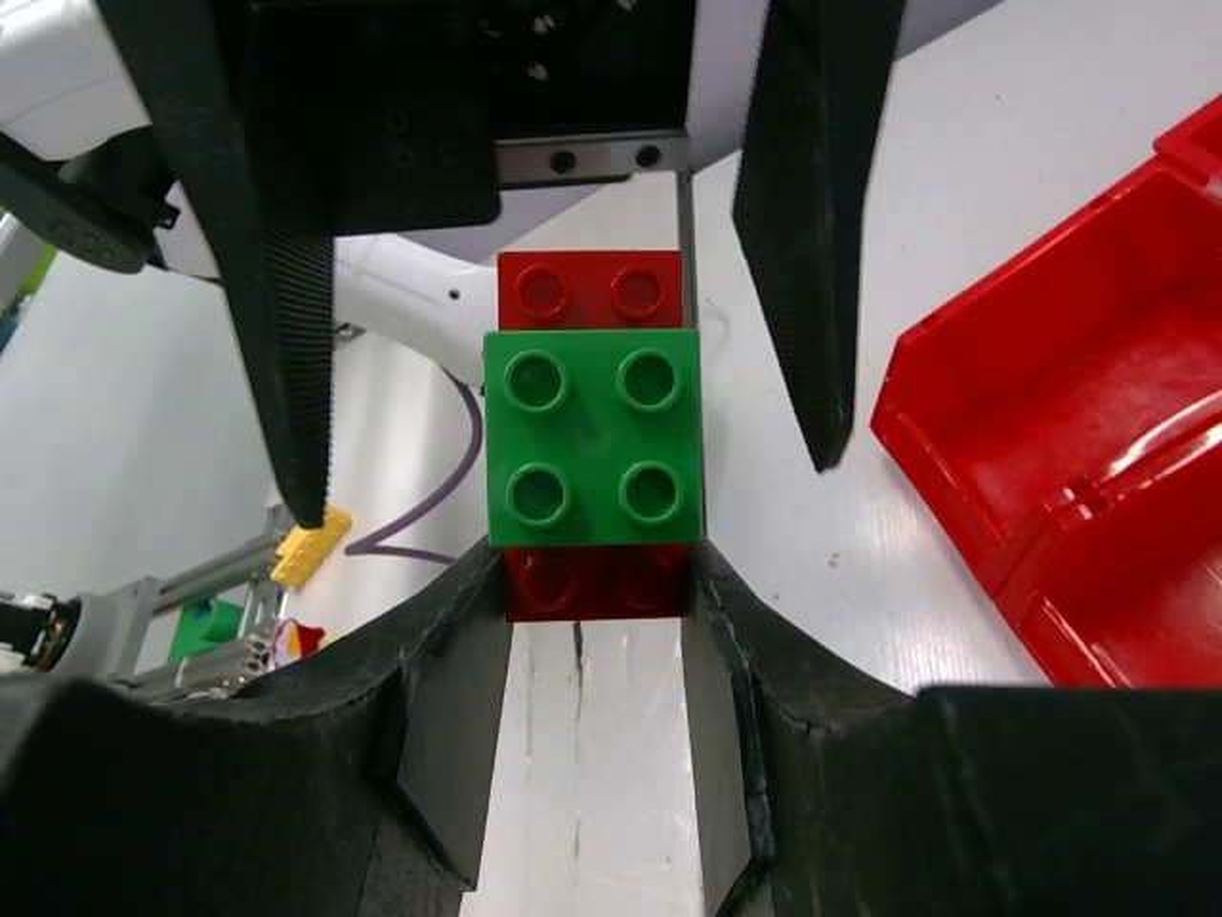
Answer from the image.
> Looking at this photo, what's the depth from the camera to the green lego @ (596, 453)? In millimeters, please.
119 mm
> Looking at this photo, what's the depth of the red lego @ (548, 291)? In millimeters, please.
131 mm
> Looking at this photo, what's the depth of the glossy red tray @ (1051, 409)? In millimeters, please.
391 mm
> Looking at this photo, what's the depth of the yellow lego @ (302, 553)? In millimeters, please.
761 mm
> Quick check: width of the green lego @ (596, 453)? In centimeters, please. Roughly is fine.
3 cm
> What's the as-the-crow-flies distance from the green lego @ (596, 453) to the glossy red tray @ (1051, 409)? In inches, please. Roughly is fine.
14 in
